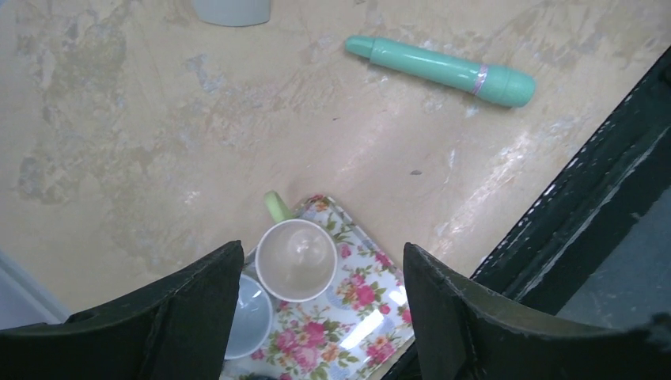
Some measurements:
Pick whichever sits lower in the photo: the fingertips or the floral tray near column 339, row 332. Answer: the floral tray near column 339, row 332
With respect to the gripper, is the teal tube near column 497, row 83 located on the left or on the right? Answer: right
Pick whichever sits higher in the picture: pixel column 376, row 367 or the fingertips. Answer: the fingertips
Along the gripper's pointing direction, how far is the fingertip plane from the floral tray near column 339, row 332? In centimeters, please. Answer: around 7.3 cm
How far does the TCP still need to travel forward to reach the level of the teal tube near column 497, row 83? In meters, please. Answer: around 0.282 m
